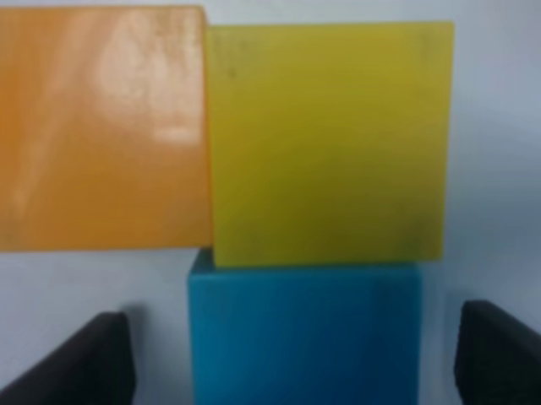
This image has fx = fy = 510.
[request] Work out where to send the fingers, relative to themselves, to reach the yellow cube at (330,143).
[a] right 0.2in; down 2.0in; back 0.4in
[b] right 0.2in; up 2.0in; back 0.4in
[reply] [b] right 0.2in; up 2.0in; back 0.4in
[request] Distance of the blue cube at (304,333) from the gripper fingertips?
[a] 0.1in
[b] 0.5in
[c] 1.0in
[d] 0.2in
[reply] [c] 1.0in
